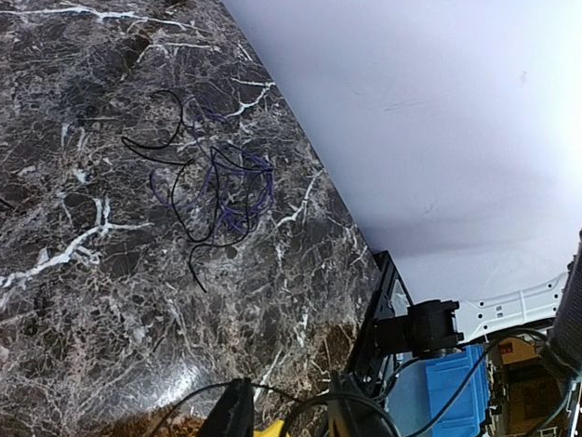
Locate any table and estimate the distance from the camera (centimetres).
<70, 303>, 18.6 centimetres
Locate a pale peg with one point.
There isn't a pale peg in this view.
